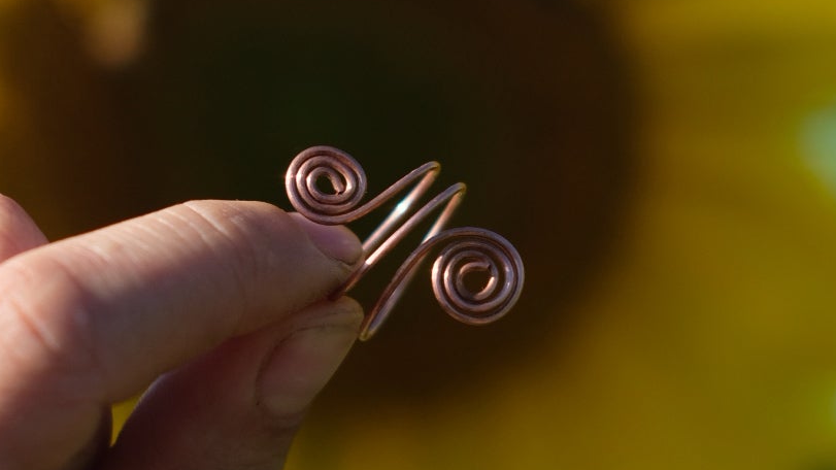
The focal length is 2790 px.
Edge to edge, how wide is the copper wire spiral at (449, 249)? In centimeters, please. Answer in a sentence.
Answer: The estimated width of the copper wire spiral at (449, 249) is 3.2 cm.
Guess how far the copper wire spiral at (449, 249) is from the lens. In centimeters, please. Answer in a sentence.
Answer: Relative to the camera, the copper wire spiral at (449, 249) sits at a depth of 34.6 cm.
